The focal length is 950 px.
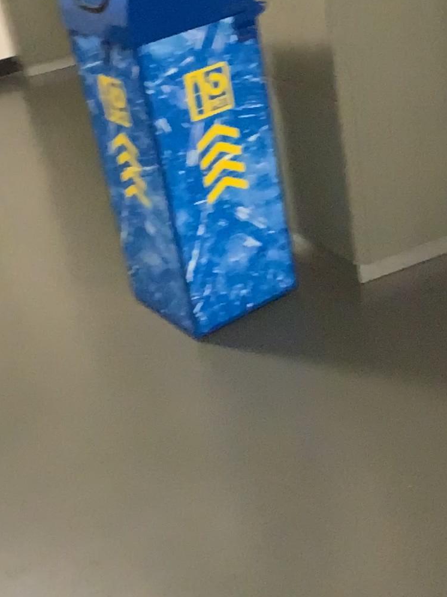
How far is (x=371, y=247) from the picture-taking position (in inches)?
109

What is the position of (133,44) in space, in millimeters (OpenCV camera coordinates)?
(-221, -619, 2305)

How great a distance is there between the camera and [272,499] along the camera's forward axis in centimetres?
211

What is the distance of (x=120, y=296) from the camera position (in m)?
3.00

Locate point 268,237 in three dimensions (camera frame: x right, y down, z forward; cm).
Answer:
(13, -17, 271)

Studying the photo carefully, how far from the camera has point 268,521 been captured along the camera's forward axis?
205 centimetres

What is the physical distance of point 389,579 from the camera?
1.85 meters

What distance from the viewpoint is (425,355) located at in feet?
8.13

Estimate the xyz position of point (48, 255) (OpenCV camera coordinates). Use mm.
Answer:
(-608, -148, 3349)

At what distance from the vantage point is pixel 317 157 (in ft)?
8.87

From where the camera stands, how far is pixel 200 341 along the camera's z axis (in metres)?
2.70

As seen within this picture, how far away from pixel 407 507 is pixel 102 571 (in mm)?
637

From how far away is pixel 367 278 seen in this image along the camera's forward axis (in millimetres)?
2803

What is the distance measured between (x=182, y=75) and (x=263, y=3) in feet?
1.37

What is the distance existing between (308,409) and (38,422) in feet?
2.27
